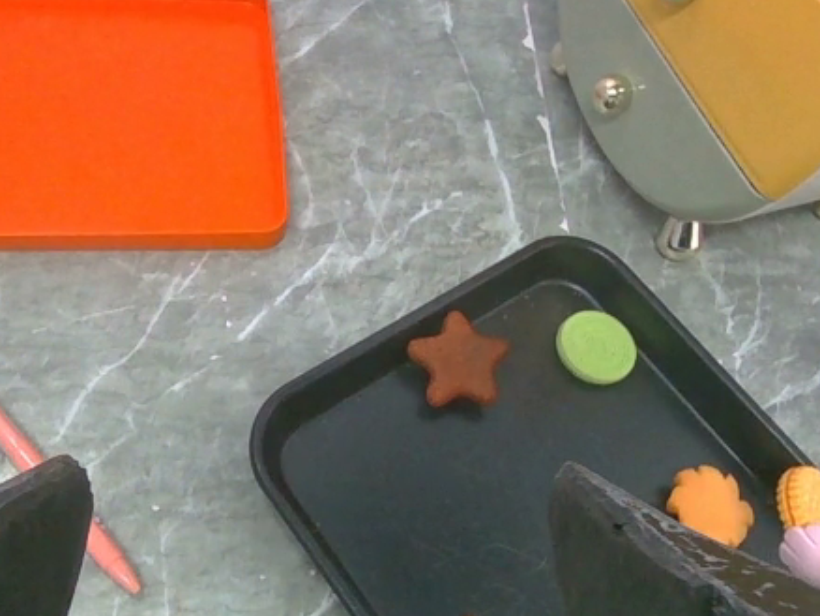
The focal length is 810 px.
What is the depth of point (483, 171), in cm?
50.0
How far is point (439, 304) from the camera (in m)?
0.42
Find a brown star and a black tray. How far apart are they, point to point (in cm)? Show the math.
Brown star: pixel (457, 354), depth ~ 41.5 cm
Black tray: pixel (407, 484), depth ~ 39.9 cm
Difference in the image plane ~ 7.0 cm
Depth difference = 41.5 - 39.9 = 1.6 cm
Total distance = sqrt(difference in the image plane**2 + depth difference**2) = sqrt(7.0**2 + 1.6**2) = 7.2 cm
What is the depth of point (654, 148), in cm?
45.3
